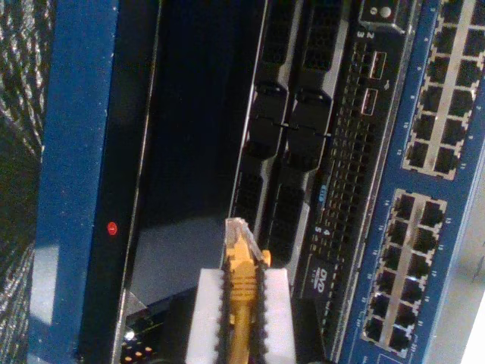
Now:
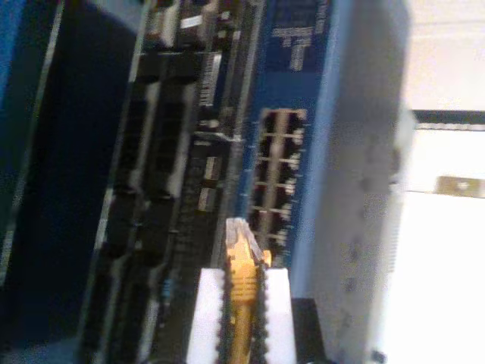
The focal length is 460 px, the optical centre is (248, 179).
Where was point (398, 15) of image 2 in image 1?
out of view
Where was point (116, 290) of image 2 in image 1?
[262, 190]
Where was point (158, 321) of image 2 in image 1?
[308, 225]
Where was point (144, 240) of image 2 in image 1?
[293, 141]
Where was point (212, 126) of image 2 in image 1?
[385, 15]
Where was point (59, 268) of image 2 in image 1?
[182, 159]
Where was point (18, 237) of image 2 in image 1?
[149, 128]
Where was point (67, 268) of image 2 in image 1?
[189, 159]
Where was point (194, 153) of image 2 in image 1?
[355, 47]
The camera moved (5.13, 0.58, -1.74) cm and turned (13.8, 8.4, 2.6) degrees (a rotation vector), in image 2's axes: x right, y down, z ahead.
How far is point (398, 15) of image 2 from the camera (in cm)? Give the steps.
Same point in image 1: out of view, so can't triangulate
Estimated depth ≈ 38.3 cm
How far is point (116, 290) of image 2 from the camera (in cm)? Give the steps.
Same point in image 1: (262, 190)
Lens distortion: small
With the camera's turn undone = (262, 190) rotated by (-13.8, -8.4, -2.6) degrees = (196, 305)
Parallax in x = 196 - 116 = 80 px
Pixels from centre = 196 - 248 = -52 px
Depth = (focal length × move right - pixels from centre × move ahead) / parallax = (460 × 5.13 - (-52) × (-1.74)) / 80 = (2359.8 - 90.48) / 80 = 2269.32 / 80 = 28.4 cm
